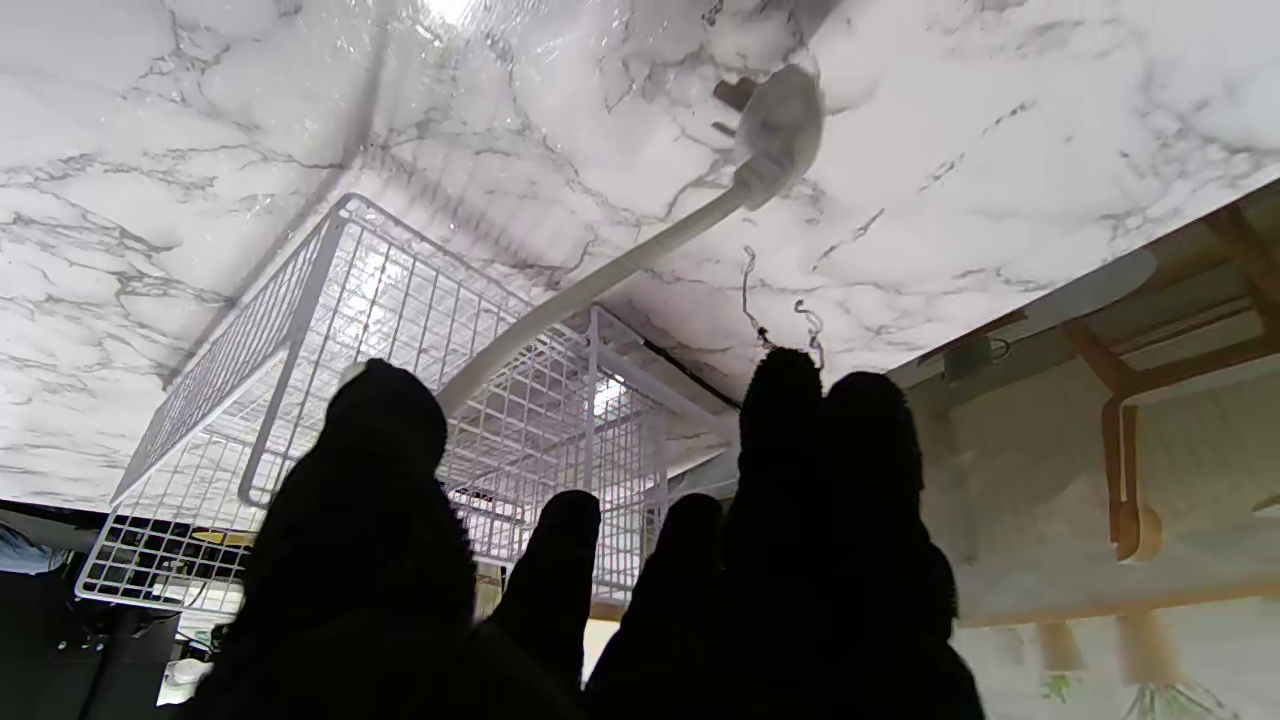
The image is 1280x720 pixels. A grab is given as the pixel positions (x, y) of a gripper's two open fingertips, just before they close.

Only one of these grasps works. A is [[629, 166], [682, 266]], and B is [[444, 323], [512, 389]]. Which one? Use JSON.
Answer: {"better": "A", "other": "off_balance"}

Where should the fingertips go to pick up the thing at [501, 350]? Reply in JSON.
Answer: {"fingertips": [[653, 160], [724, 225]]}

